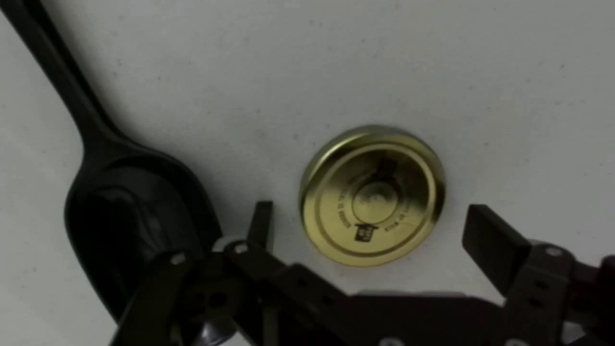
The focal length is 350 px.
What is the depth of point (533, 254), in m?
0.11
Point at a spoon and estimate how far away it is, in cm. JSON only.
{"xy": [140, 215], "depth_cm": 12.8}
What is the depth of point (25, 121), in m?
0.13
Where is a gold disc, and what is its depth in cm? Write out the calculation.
Location: (372, 181)
Endpoints: (300, 196), (444, 196)
Span in the image = 444 - 300 = 144 px
True span: about 6.7 cm
Depth = focal length * true span / span in the image = 350 * 6.7 / 144 = 16.3 cm
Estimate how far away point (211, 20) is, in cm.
12.7
